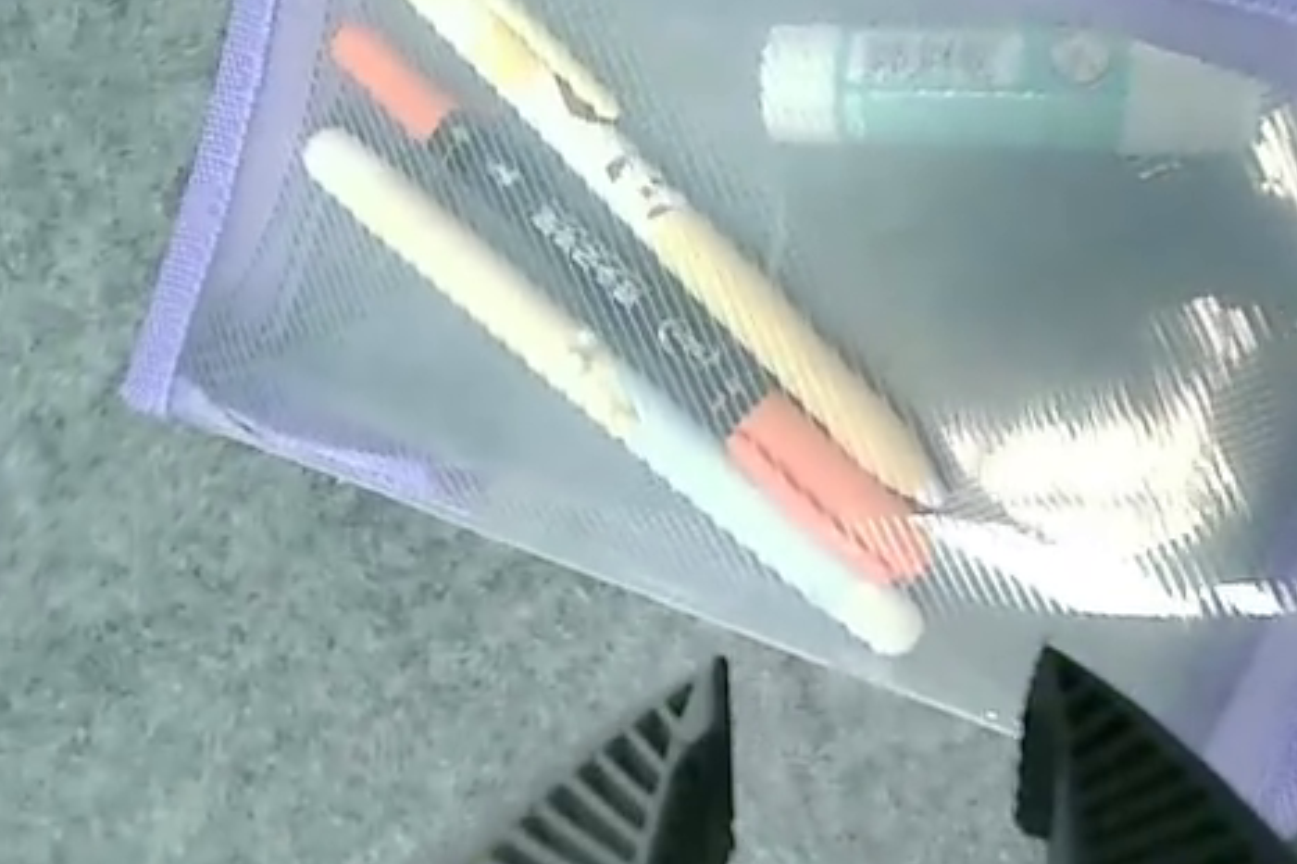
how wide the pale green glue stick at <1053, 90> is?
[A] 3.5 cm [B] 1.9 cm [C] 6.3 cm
B
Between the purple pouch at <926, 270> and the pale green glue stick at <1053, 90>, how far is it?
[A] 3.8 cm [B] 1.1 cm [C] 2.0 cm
A
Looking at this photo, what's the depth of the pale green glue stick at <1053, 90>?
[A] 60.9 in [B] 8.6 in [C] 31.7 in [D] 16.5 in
B
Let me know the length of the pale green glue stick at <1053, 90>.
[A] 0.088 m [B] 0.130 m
A
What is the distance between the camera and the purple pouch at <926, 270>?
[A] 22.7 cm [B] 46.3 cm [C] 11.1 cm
A
